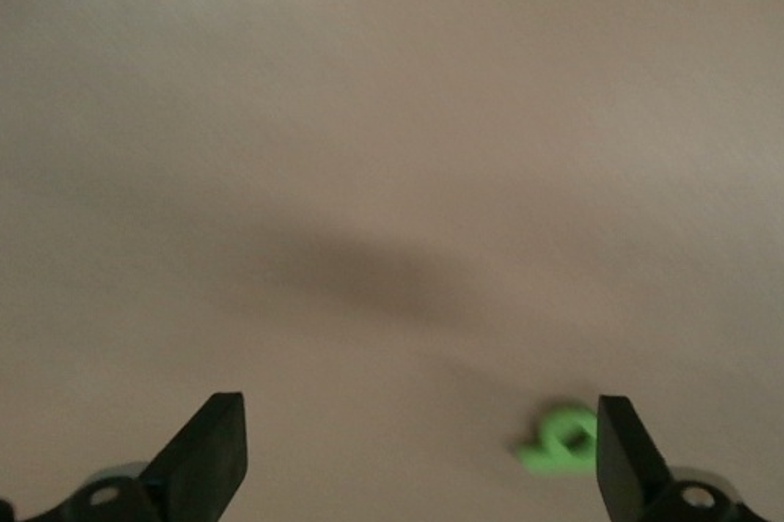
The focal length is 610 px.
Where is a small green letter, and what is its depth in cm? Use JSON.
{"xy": [563, 441], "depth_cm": 23.4}
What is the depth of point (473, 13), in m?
0.216
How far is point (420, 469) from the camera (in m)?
0.240
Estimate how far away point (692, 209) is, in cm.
22.6
